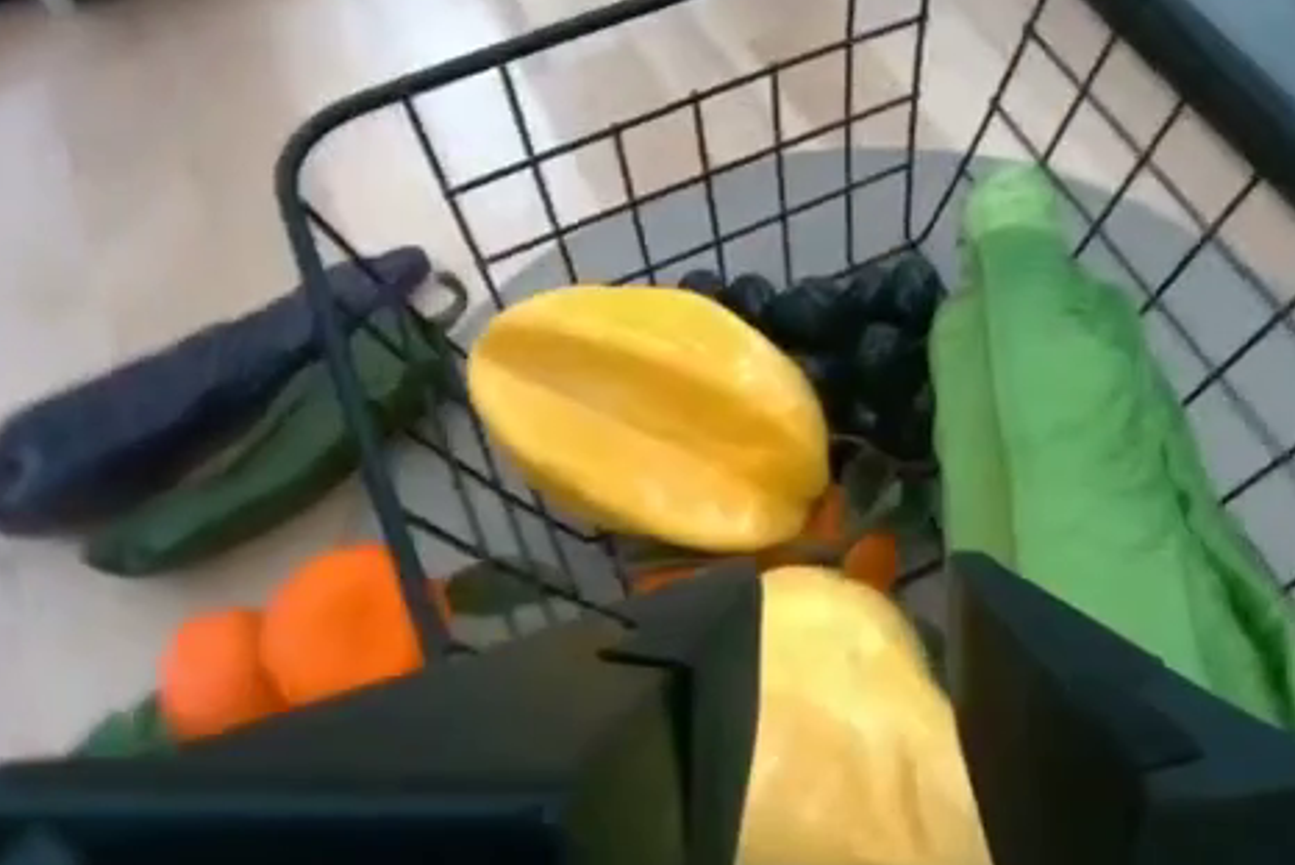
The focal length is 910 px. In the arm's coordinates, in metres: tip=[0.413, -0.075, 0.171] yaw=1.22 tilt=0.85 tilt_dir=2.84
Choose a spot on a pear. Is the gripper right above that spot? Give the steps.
Pear: pixel (837, 763)
Spot straight below the gripper: (834, 722)
Error right in the picture ≈ 0.001 m
Error up in the picture ≈ -0.007 m
Picture right, in the arm's axes = (cos(yaw), sin(yaw)) = (cos(1.22), sin(1.22)) = (0.344, 0.939)
Picture up, in the arm's axes = (-sin(yaw), cos(yaw)) = (-0.939, 0.344)
Move = error right * picture right + error up * picture up = 0.001 * (0.344, 0.939) + (-0.007) * (-0.939, 0.344) = (0.007, -0.001) m
Target = tip + move = (0.413, -0.075) + (0.007, -0.001) = (0.420, -0.076) m
Distance to move = sqrt(0.007^2 + (-0.001)^2) = 0.007 m
Lined up (within 0.02 m)? 0.007 < 0.02, so yes
